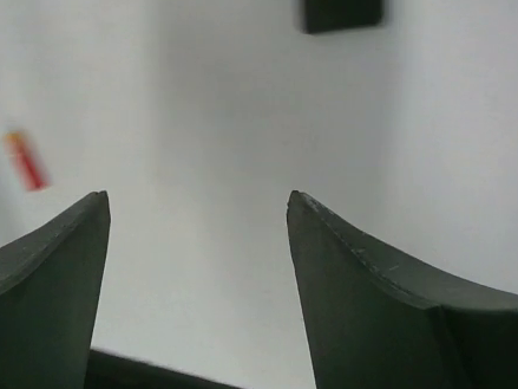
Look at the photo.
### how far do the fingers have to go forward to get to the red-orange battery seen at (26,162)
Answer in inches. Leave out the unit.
4.5

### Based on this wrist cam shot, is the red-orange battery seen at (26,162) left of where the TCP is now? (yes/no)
Yes

